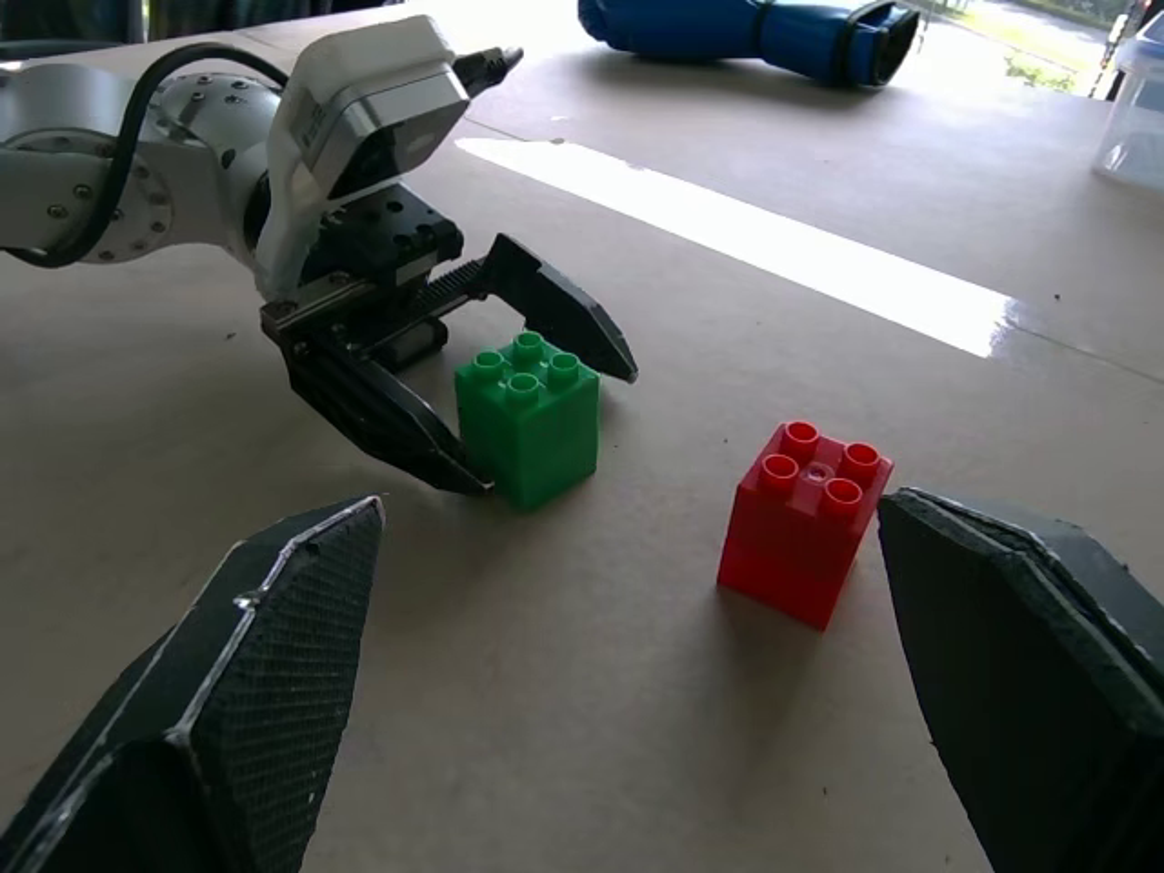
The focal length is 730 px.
Q1. Can I get the width of the red cube?
A1. 0.030 m

Q2. Please, the length of the red cube?
A2. 0.046 m

Q3. Work out how far the red cube is from the camera's viewpoint.
A3. 0.175 m

